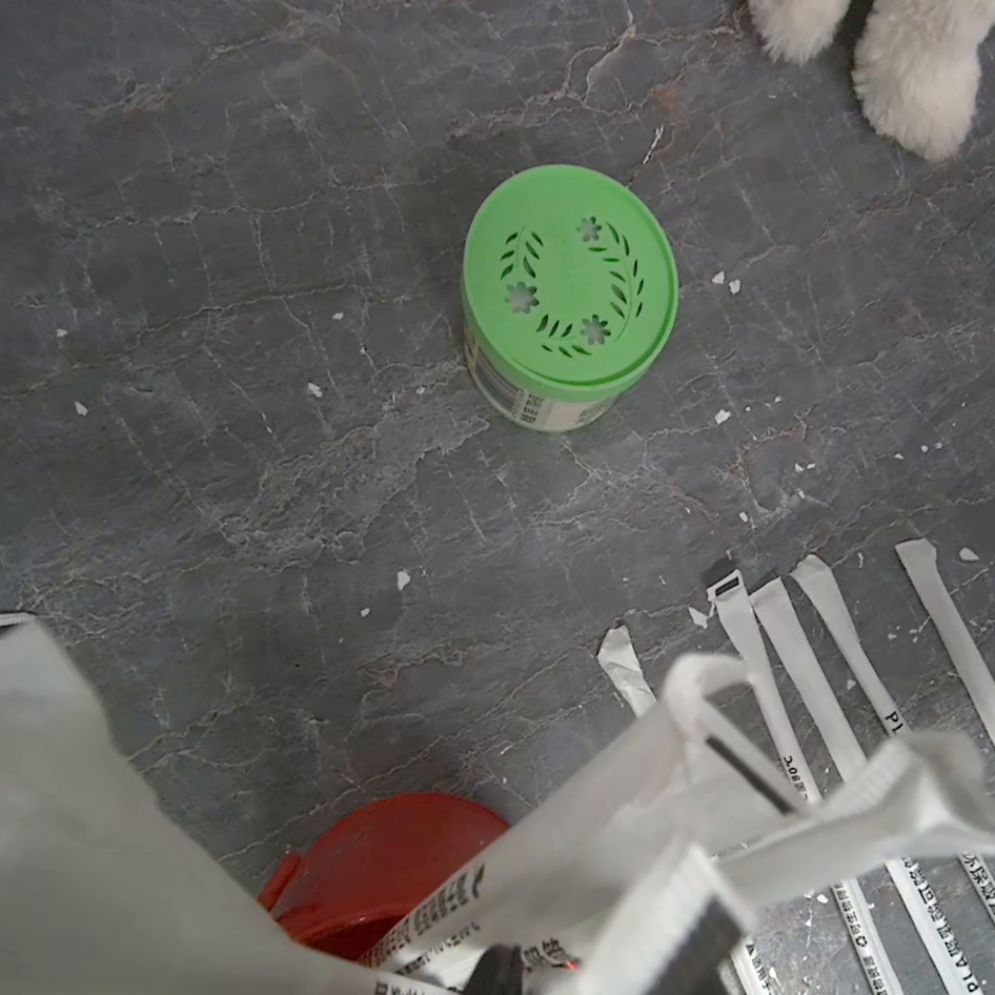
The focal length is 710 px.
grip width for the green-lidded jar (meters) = 0.067
